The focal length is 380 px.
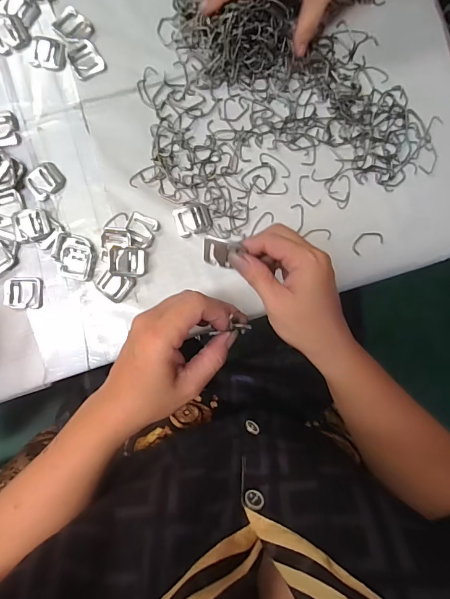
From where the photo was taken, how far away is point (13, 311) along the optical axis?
0.381m

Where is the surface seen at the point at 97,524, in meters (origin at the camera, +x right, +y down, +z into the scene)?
(-0.076, 0.134, 0.226)

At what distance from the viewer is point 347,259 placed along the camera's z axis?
39.6cm

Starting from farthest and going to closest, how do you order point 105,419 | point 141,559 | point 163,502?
1. point 105,419
2. point 163,502
3. point 141,559

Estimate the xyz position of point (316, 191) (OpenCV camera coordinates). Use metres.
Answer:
(0.096, -0.112, 0.395)

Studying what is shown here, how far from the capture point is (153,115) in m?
0.388

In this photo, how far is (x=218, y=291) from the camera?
0.395 metres

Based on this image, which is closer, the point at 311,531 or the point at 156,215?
the point at 311,531

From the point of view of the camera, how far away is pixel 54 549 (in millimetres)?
203

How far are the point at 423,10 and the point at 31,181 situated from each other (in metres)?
0.445

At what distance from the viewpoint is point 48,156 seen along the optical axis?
1.269 ft

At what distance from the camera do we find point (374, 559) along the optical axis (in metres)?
0.202

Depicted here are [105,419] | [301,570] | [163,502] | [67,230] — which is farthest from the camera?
[67,230]

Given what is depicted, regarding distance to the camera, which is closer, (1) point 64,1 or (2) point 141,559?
(2) point 141,559

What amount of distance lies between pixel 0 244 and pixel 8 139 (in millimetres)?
107

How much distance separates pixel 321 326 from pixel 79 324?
9.52 inches

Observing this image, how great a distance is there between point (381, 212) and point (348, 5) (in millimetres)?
221

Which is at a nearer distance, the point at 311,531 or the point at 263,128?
the point at 311,531

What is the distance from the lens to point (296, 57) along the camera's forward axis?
389 millimetres

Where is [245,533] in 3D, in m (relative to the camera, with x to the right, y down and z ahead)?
(0.012, 0.141, 0.229)

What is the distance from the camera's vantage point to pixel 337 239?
1.296ft

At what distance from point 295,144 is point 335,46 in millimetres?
112

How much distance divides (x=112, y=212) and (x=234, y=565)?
0.320m
